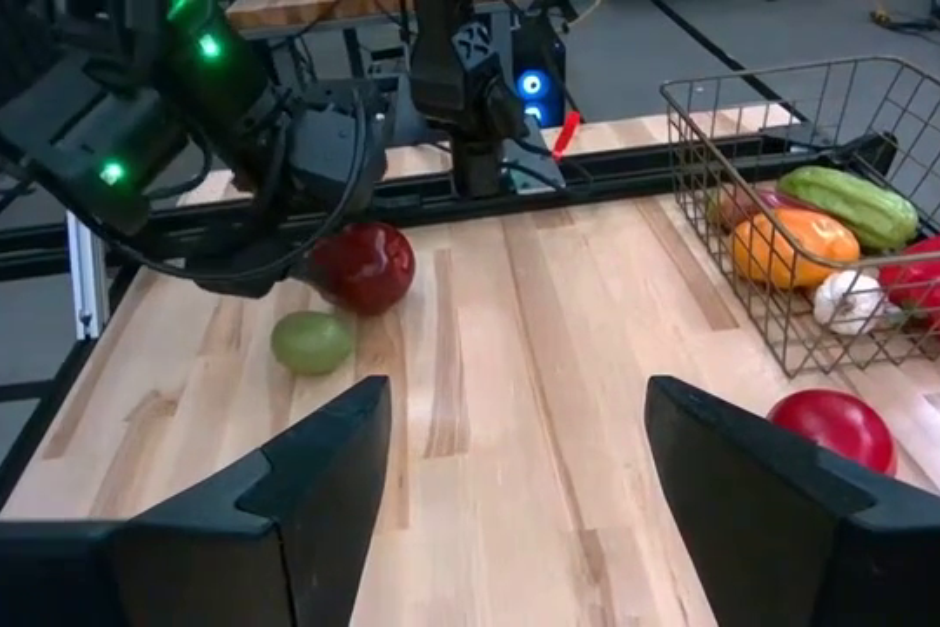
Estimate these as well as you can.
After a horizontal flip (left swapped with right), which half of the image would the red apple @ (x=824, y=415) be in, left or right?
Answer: left
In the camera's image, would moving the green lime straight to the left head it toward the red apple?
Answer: no
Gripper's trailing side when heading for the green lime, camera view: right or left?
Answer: right
